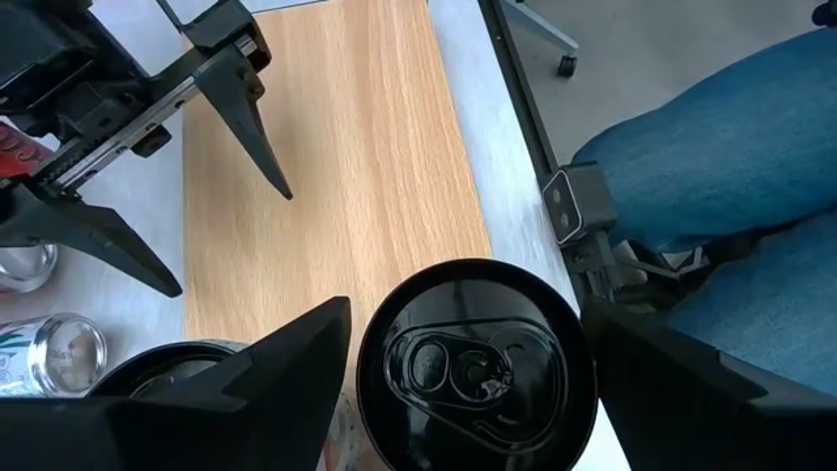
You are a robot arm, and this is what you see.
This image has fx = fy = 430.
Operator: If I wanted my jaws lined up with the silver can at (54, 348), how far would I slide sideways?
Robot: left: 23.1 cm
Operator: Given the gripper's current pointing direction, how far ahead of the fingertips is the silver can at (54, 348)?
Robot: around 11.6 cm
